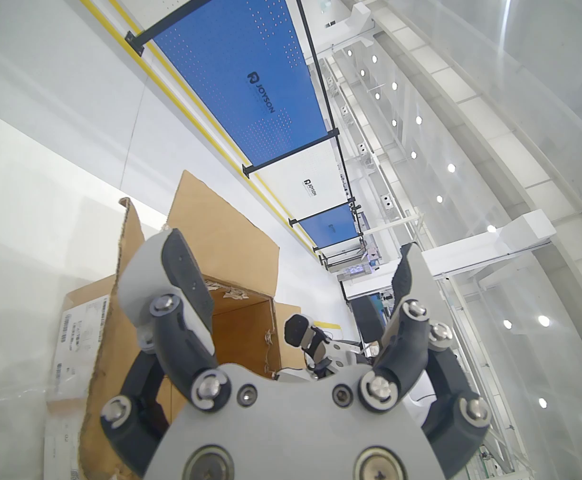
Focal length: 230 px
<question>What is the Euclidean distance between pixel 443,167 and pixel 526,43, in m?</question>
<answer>3.21 meters.</answer>
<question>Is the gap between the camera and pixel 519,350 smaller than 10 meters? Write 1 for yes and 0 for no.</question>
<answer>1</answer>
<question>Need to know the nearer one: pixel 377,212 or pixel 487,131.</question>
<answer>Pixel 487,131.</answer>
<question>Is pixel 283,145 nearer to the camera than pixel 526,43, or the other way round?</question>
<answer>Pixel 283,145.</answer>
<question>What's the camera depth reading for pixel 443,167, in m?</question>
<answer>6.30 meters.</answer>
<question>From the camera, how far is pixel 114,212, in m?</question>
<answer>0.38 meters.</answer>
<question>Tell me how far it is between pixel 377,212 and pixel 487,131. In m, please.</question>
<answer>3.35 meters.</answer>
